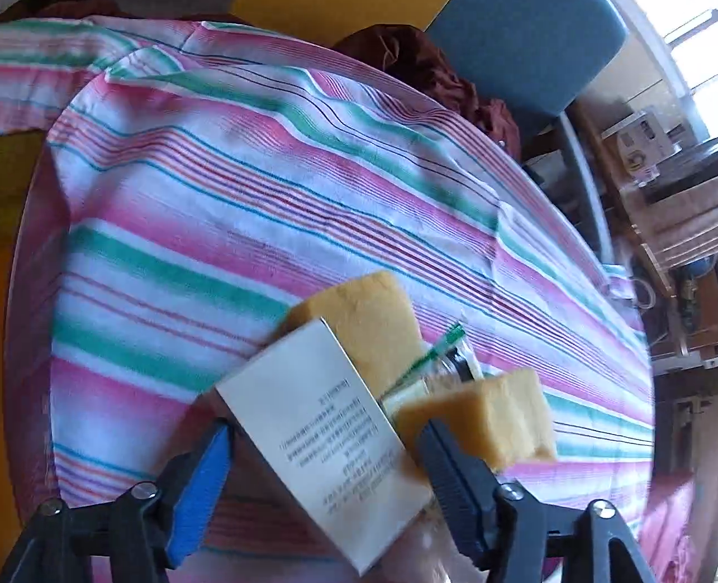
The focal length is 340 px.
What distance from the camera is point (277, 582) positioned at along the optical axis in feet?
0.414

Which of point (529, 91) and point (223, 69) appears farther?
point (529, 91)

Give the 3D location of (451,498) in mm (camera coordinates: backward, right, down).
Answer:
(-82, 28, 58)

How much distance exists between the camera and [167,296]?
0.486 feet

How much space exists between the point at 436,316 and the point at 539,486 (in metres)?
0.191

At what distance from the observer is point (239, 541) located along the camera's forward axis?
12.6cm

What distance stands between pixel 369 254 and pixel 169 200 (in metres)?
0.124

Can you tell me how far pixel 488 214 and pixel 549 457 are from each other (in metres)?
0.206

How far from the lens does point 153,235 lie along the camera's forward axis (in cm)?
15.1

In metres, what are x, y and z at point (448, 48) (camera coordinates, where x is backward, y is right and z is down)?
(-0.574, 0.200, -0.515)

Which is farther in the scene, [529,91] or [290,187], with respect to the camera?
[529,91]

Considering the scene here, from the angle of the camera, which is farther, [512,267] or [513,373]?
[512,267]

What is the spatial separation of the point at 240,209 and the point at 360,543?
0.177 meters

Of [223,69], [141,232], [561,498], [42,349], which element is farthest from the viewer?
[561,498]

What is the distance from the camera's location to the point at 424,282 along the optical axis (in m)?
0.235

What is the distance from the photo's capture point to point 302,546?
14.0cm

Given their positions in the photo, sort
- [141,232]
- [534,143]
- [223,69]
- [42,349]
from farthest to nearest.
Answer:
[534,143]
[223,69]
[141,232]
[42,349]

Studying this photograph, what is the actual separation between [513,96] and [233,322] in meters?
0.793

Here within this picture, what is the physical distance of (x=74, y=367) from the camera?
11.1cm

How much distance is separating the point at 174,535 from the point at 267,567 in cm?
10.9

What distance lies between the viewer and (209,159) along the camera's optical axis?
7.05 inches

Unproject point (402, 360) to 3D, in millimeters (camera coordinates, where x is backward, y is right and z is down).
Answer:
(-166, 22, 34)

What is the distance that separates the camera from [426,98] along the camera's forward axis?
29.3cm
